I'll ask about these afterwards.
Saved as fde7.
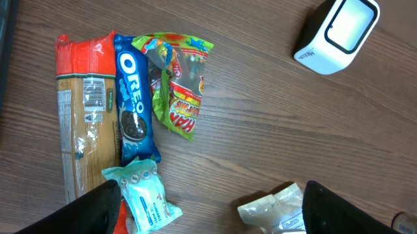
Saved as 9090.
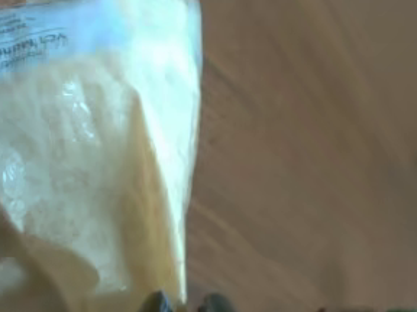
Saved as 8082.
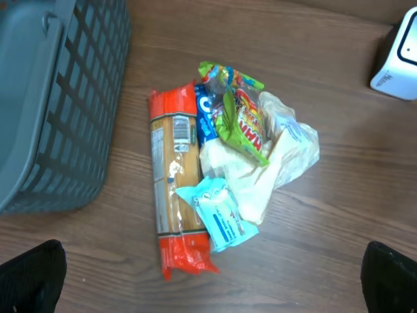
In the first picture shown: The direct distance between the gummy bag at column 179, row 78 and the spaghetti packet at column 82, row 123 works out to five inches.
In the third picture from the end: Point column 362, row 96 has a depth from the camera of eighteen inches.
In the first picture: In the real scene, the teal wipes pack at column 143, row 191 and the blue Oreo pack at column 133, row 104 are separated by five inches, point to point.
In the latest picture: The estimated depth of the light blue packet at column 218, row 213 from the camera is sixteen inches.
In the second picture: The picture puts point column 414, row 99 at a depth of twenty-nine inches.
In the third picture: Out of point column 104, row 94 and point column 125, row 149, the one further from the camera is point column 125, row 149.
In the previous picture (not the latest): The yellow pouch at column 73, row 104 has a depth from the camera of four inches.
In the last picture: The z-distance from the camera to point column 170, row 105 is eighteen inches.
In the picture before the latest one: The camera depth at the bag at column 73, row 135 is four inches.
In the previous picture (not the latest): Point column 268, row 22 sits nineteen inches from the camera.
